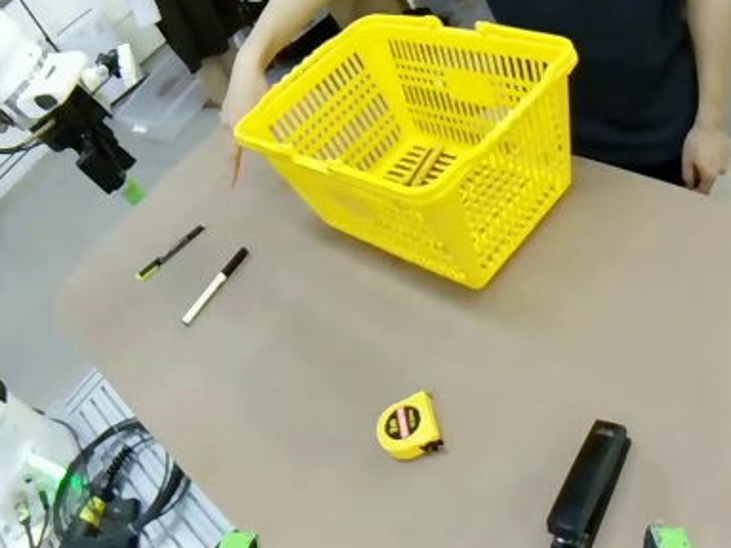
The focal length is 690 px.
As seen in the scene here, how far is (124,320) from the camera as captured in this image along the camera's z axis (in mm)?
1010

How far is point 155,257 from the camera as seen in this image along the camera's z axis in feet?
3.516

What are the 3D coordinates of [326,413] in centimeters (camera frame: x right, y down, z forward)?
(-4.3, 14.9, 73.2)

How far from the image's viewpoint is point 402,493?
0.632 meters

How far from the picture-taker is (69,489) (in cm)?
99.9

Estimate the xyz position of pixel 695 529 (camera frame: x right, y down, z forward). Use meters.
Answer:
(0.267, 0.208, 0.491)

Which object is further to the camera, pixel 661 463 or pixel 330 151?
pixel 330 151

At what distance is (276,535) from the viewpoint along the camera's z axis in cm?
65.9

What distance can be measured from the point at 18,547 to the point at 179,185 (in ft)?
2.208

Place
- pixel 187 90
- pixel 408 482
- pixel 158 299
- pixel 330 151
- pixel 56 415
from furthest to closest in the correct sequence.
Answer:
pixel 187 90 > pixel 56 415 > pixel 158 299 > pixel 330 151 > pixel 408 482

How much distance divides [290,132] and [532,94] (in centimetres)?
35.3

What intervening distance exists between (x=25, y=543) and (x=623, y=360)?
0.914 m

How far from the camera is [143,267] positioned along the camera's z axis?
1.079 m

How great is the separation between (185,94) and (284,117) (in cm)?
275.9

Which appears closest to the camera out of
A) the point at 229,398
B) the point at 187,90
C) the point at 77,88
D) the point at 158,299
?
the point at 77,88

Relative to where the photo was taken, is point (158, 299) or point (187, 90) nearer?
point (158, 299)

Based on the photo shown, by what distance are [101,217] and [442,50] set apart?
108.48 inches

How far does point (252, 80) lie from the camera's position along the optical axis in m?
0.952

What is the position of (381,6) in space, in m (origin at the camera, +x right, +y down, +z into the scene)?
(0.040, -0.933, 2.295)

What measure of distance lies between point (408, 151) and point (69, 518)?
75.1 cm

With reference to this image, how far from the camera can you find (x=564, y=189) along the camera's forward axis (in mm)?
778

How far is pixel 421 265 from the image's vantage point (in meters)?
0.788

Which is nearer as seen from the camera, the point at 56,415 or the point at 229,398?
the point at 229,398
